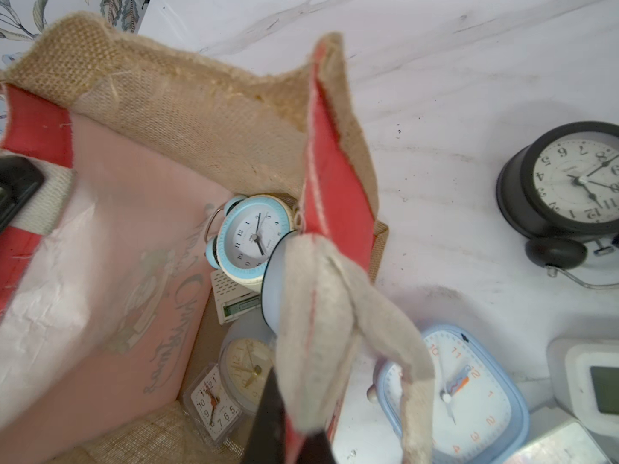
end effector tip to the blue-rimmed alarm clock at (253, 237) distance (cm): 15
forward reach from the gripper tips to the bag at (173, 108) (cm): 8
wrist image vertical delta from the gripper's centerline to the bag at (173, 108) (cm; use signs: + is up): 7
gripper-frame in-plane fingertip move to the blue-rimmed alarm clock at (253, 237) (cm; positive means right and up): [-3, -3]
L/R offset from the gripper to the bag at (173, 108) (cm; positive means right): -5
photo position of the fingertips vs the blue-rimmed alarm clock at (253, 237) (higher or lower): lower
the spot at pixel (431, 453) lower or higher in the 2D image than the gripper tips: lower
